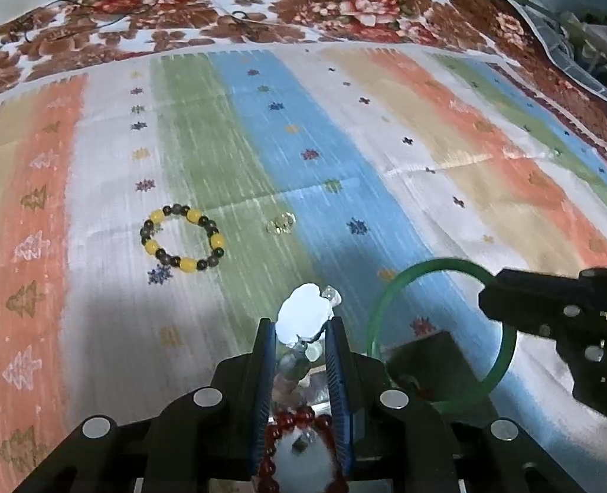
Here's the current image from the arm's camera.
distance to point <97, 149> minus distance to point <368, 469> (mm): 321
depth reading for point <4, 124> (mm): 406
point <13, 382> observed depth (mm): 199
direct distance point <97, 149>–point <13, 382> (mm): 293
